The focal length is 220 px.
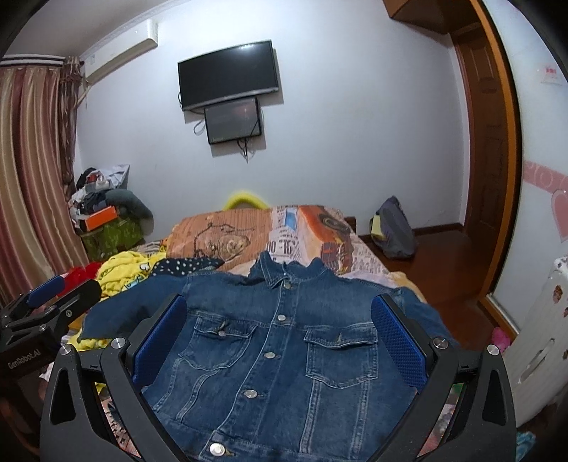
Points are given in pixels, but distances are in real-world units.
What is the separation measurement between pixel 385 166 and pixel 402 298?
4.791 feet

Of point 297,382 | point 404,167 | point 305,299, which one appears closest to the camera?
point 297,382

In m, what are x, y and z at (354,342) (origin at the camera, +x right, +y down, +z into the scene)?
(0.131, 0.181, 0.323)

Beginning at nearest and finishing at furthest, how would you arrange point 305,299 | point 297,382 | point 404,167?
point 297,382 → point 305,299 → point 404,167

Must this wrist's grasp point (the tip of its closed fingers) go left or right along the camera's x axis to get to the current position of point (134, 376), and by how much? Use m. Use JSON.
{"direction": "left", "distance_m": 0.052}

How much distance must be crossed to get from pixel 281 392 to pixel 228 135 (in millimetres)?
1532

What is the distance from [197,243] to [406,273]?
1.332 meters

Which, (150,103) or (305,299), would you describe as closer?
(305,299)

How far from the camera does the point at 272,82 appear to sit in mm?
1263

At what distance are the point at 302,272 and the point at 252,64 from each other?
1472mm

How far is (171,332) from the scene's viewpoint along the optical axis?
8.7cm

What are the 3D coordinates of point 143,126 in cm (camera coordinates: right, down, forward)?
(-112.8, -91.6, 142.6)

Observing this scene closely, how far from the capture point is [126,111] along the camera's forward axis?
1355mm

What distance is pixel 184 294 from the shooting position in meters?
0.473

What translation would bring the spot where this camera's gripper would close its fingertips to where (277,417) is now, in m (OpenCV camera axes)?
(-0.001, 0.178, 0.063)

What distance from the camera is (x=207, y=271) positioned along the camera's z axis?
1.817ft

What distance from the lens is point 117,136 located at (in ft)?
4.724

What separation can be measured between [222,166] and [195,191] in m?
0.305

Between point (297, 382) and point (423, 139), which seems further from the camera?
point (423, 139)

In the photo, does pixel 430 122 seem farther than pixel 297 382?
Yes

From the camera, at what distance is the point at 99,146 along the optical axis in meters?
1.462

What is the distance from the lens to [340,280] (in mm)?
505

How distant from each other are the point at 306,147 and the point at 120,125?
1661 mm

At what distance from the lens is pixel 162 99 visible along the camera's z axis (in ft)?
4.400

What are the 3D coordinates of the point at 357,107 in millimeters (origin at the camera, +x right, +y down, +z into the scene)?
(602, -959, 1367)

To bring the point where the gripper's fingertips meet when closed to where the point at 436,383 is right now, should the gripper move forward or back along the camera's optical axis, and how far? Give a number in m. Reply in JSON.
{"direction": "back", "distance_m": 0.086}

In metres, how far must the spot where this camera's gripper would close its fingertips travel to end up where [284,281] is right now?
0.393
